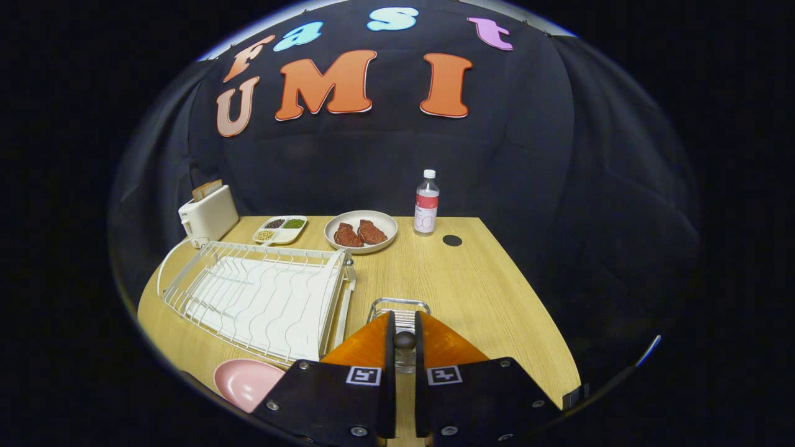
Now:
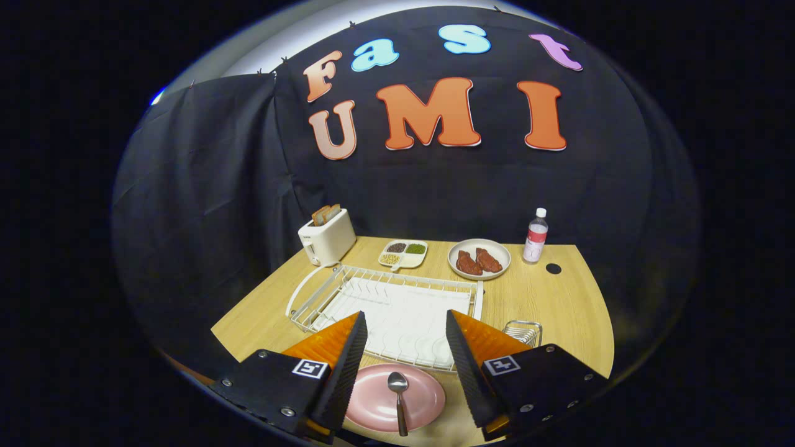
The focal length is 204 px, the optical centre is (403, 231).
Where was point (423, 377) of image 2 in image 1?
[284, 373]
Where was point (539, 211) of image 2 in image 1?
[427, 172]
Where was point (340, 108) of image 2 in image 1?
[245, 85]
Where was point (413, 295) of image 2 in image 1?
[277, 273]
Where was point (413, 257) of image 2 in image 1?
[289, 232]
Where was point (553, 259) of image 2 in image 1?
[451, 230]
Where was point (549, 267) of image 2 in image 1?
[446, 238]
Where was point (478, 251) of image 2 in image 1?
[362, 222]
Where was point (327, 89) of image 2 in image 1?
[243, 69]
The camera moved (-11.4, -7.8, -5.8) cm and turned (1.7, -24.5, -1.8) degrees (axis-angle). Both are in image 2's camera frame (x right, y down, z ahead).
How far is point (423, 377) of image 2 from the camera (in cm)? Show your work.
In image 1: (284, 373)
Lens distortion: too large to triangulate
Depth by eye ≈ 26.2 cm
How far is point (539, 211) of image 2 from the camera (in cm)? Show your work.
In image 1: (427, 172)
Lens distortion: too large to triangulate
Depth by eye ≈ 45.5 cm
